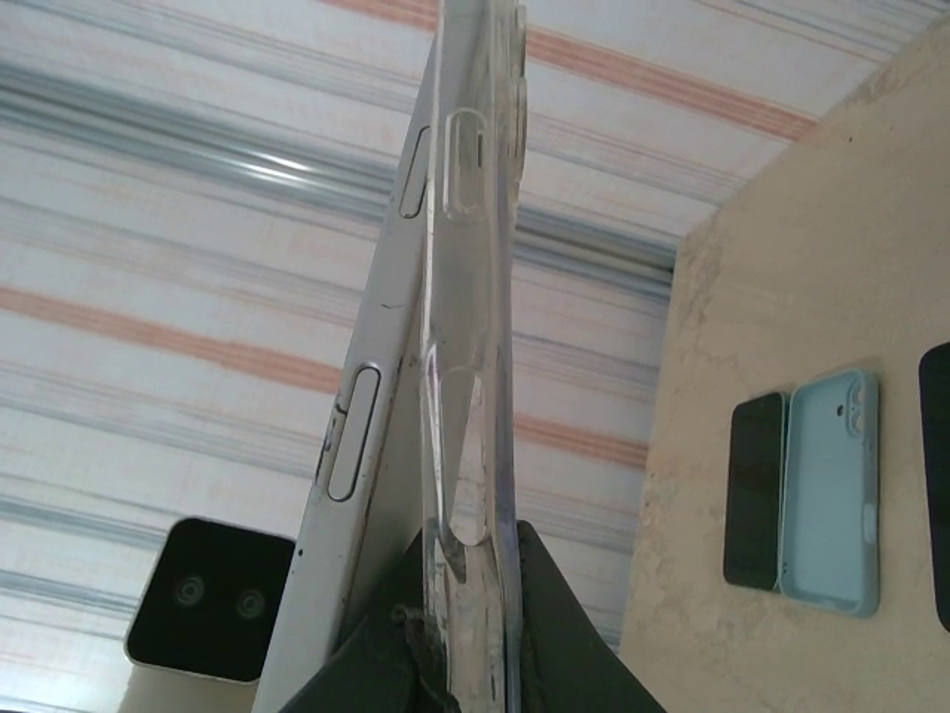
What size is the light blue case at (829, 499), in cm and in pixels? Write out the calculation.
Actual size ≈ 14.9 cm
Edge pixels: (829, 378), (829, 608)
Apparent size = 608 - 378 = 230 px
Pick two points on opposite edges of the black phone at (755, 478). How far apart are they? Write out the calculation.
Actual size ≈ 14.4 cm
Edge pixels: (749, 586), (760, 398)
Apparent size = √((760 - 749)² + (586 - 398)²) = 188 px
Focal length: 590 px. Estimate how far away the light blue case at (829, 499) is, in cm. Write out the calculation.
Depth = focal length × actual size / apparent size = 590 × 14.9 / 230 = 38.2 cm
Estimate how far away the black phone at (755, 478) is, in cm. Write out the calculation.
Depth = focal length × actual size / apparent size = 590 × 14.4 / 188 = 45.2 cm
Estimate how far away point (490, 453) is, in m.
0.074
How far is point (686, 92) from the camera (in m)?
0.513
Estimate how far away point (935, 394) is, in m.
0.312
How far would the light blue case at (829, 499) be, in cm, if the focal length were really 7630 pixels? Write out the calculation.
Depth = focal length × actual size / apparent size = 7630 × 14.9 / 230 = 494.3 cm
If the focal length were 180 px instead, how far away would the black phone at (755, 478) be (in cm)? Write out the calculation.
Depth = focal length × actual size / apparent size = 180 × 14.4 / 188 = 13.8 cm
